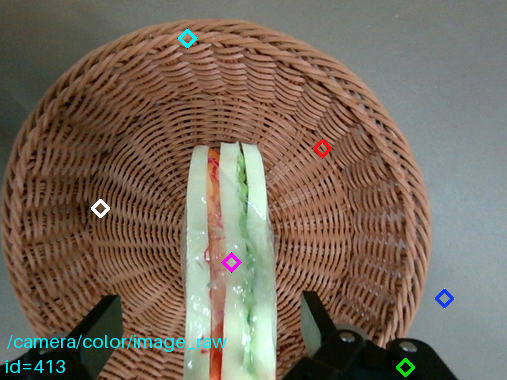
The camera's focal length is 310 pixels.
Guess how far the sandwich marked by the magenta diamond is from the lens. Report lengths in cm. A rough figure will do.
about 17cm
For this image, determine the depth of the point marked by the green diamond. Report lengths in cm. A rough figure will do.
about 9cm
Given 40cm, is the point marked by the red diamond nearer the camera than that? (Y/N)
Y
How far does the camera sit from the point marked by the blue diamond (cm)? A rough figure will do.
about 26cm
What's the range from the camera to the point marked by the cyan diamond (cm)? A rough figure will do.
about 18cm
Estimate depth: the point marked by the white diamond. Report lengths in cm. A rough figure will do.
about 25cm
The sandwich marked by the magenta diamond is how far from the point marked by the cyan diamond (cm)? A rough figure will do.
about 13cm
